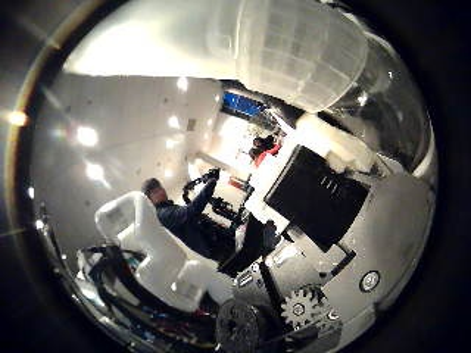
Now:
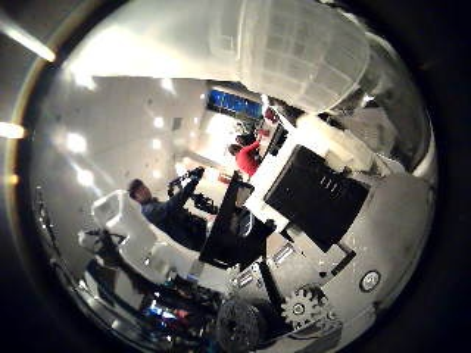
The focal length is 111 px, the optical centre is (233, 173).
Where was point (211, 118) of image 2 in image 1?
[225, 120]
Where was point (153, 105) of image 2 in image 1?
[169, 104]
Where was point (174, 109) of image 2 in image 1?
[189, 110]
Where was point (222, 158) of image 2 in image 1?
[234, 160]
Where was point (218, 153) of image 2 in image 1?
[230, 156]
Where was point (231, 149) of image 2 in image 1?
[250, 152]
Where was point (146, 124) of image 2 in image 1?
[160, 123]
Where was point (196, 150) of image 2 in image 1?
[208, 152]
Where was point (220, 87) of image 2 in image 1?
[233, 89]
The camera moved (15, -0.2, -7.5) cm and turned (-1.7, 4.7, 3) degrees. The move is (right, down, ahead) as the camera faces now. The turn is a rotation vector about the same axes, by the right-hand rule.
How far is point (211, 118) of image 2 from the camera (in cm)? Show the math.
In image 1: (225, 120)
Lens distortion: too large to triangulate
Estimated depth ≈ 652.8 cm
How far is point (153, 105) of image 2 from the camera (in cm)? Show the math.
In image 1: (169, 104)
Lens distortion: too large to triangulate
Estimated depth ≈ 297.3 cm
